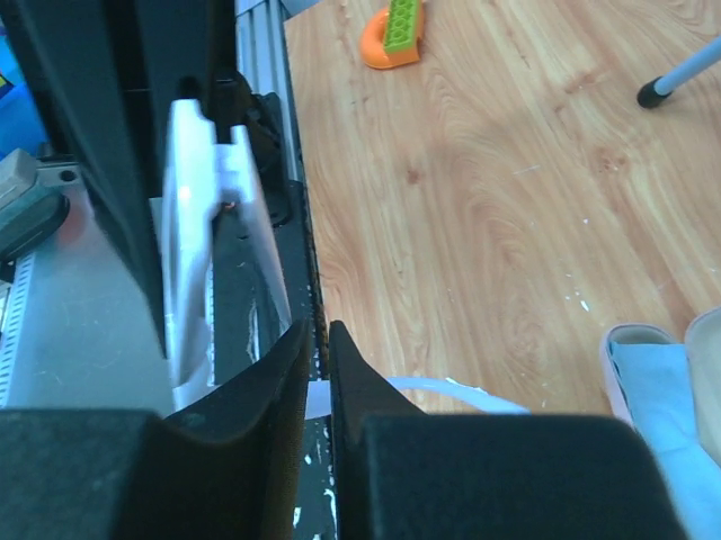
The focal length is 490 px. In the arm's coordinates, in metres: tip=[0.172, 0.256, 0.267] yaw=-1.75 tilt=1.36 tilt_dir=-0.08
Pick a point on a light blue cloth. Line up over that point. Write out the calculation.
Light blue cloth: pixel (719, 518)
Spot straight below the gripper: (478, 435)
Offset right in the picture ~ 0.129 m
Offset up in the picture ~ -0.054 m
Picture right, in the arm's axes = (cos(yaw), sin(yaw)) = (cos(-1.75), sin(-1.75)) = (-0.178, -0.984)
Picture up, in the arm's axes = (-sin(yaw), cos(yaw)) = (0.984, -0.178)
Move = offset right * picture right + offset up * picture up = 0.129 * (-0.178, -0.984) + (-0.054) * (0.984, -0.178) = (-0.076, -0.117) m
Goal = tip + move = (0.172, 0.256) + (-0.076, -0.117) = (0.096, 0.139) m
Length of the move = sqrt((-0.076)**2 + (-0.117)**2) = 0.140 m
Already lined up (within 0.02 m)? 0.140 >= 0.02, so no
